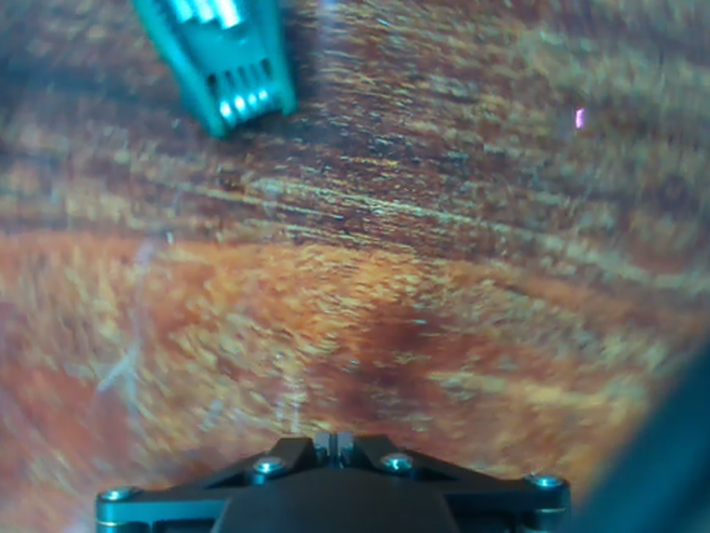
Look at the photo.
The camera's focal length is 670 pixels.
How far from the camera would you say pixel <697, 107> is? No need to be exact.
Answer:
12 inches
Distance from camera to pixel <126, 372>: does it exceed 20 inches?
Answer:
No
Where along the depth axis is pixel <122, 258>, counting from the camera? No need to be exact.
Answer:
10 inches
What distance is pixel <599, 441> from the camera at? No need to be exact.
Answer:
12 inches
Say the depth of pixel <383, 46>. No need to be exact.
Answer:
11 inches
If I'm looking through this camera, how far away is pixel <315, 283>? No need to be exact.
Answer:
11 inches
Say the depth of pixel <207, 28>. No need to be exact.
Answer:
9 inches
